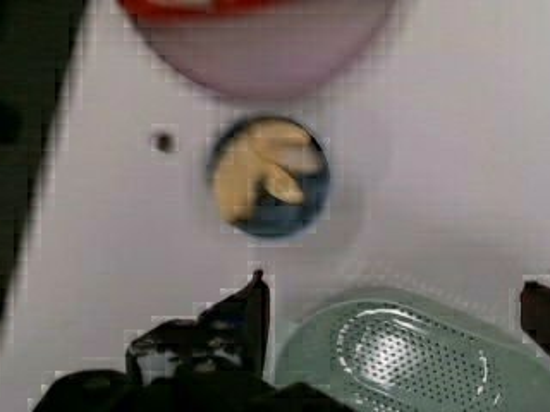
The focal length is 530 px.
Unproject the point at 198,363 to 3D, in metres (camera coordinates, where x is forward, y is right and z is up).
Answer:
(0.104, -0.015, -0.031)

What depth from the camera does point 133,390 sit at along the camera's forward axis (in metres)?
0.10

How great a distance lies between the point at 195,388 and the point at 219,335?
2.2cm

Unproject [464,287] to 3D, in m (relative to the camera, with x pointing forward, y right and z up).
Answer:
(0.470, 0.169, -0.073)

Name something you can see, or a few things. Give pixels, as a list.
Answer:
- strainer [411,356]

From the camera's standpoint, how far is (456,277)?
0.47 meters

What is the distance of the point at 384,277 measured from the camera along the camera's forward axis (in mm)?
484

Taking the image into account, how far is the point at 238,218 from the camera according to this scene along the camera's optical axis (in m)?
0.45

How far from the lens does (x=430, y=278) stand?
0.48 m

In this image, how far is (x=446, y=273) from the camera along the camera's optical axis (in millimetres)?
474

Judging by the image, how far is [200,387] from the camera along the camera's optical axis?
0.10 m

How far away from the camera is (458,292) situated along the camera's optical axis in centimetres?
47.2
